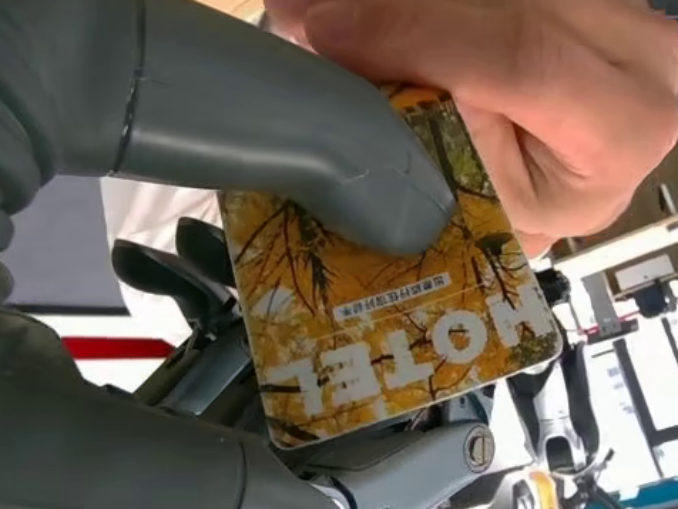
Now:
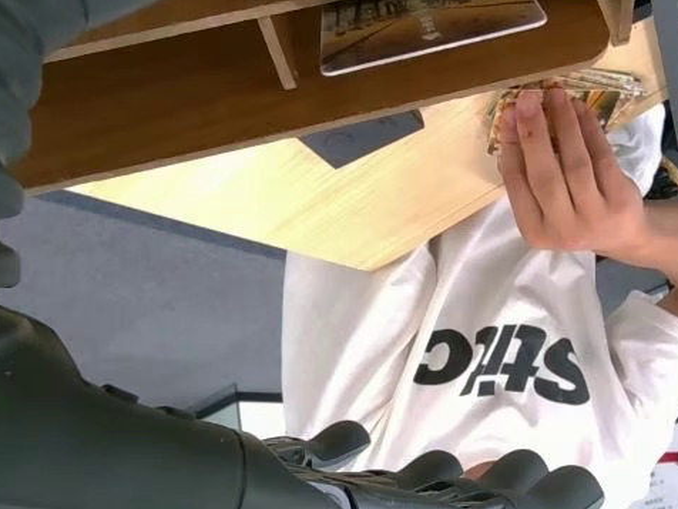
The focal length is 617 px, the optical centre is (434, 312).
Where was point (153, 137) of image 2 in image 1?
out of view
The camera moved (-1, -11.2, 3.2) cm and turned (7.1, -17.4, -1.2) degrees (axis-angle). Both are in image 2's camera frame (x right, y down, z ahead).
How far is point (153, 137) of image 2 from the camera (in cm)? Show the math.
Same point in image 1: out of view, so can't triangulate
Depth: about 19.6 cm
